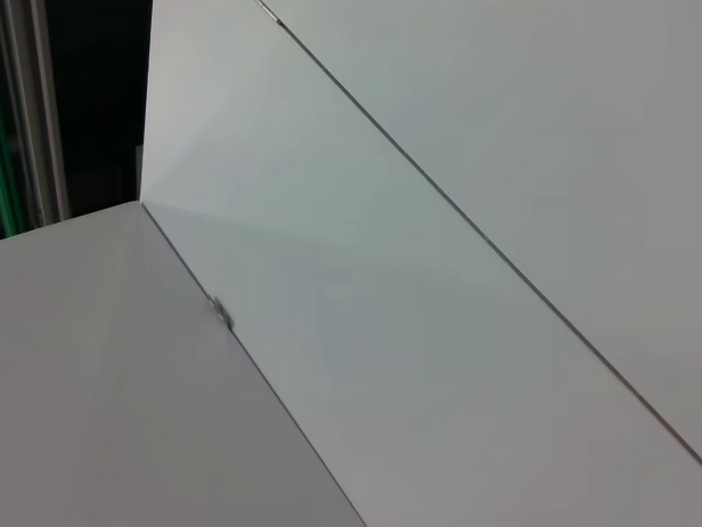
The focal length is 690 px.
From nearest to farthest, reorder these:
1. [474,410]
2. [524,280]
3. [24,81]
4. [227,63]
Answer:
1. [524,280]
2. [474,410]
3. [227,63]
4. [24,81]

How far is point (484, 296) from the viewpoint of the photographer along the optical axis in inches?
18.41

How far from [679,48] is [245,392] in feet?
1.89

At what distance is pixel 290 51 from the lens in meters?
0.55

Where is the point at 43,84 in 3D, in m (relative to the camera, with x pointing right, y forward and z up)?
(-1.045, 2.387, 0.607)

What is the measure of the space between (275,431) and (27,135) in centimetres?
208.7

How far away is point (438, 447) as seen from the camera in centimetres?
56.5

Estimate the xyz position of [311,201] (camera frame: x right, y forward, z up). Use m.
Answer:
(-0.034, 0.597, 0.054)

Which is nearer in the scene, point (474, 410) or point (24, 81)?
point (474, 410)

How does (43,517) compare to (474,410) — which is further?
(43,517)

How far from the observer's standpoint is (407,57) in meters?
0.46

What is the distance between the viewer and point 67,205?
2.69 m

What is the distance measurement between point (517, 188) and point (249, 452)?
1.466 feet

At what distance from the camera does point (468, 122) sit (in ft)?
1.42

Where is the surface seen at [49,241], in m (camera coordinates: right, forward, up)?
(-0.361, 0.838, 0.027)

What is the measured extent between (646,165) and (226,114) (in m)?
0.42

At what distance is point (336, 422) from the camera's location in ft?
2.26

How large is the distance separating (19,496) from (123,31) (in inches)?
90.39

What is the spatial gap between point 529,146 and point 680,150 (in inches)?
3.46

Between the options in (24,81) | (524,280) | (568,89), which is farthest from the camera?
(24,81)

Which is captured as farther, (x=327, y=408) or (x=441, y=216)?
(x=327, y=408)

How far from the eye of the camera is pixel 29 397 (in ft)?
2.33

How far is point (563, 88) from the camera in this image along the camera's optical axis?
0.37 meters
